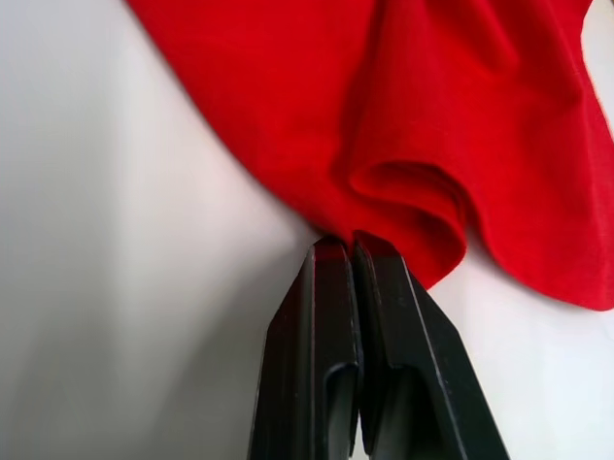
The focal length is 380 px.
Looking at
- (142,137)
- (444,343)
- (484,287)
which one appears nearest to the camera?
(444,343)

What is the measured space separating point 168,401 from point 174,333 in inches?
0.50

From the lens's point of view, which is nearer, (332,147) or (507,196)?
(332,147)

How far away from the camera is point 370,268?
0.071 meters

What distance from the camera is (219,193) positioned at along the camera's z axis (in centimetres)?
9.3

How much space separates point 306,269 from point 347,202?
0.088 ft

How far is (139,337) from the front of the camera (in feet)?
0.245

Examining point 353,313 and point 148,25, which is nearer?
point 353,313

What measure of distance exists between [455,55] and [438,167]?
0.243ft

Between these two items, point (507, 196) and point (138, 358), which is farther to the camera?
point (507, 196)

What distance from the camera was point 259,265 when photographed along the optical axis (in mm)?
92

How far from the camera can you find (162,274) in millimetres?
80

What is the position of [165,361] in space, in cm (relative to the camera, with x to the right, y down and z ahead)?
(-2.8, 2.6, 7.5)

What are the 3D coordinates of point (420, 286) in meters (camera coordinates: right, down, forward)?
(0.021, 0.010, 0.070)

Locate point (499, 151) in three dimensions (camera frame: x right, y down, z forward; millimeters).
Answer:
(73, -30, 143)

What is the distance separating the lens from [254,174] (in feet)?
0.293

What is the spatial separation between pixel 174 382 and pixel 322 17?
0.106m

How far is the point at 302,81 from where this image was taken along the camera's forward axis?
0.103 metres

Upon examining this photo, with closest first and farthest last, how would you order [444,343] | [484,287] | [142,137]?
1. [444,343]
2. [142,137]
3. [484,287]

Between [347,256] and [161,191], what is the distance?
0.044 meters

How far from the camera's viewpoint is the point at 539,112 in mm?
152

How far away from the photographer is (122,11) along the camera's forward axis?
0.303ft

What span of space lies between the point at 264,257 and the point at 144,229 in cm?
2.8
